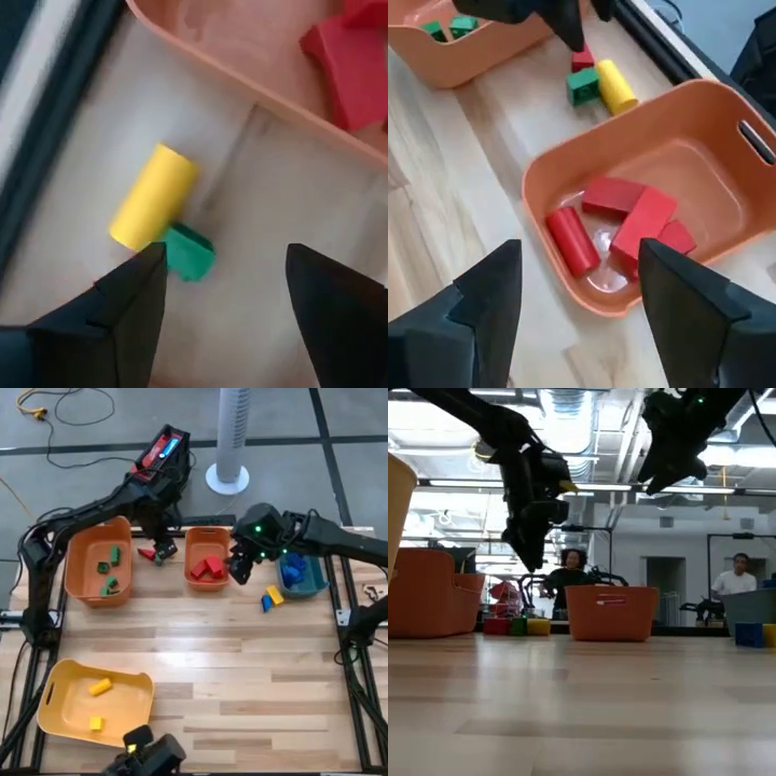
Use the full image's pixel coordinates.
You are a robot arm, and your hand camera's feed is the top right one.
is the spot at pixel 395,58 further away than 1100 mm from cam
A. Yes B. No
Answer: B.
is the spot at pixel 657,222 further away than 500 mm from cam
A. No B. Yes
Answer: A.
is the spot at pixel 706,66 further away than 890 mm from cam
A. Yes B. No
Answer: B.
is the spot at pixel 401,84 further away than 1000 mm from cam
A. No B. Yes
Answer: A.
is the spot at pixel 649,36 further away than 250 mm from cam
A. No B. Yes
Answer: B.
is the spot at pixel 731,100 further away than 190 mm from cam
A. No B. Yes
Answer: B.
